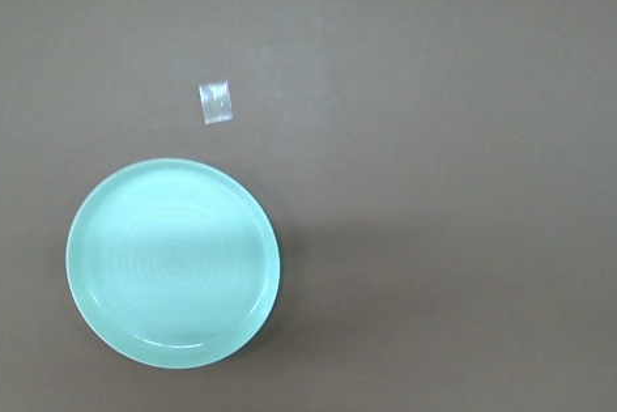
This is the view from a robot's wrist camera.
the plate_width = 183 mm
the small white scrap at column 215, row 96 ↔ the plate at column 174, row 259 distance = 141 mm
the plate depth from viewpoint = 448 mm
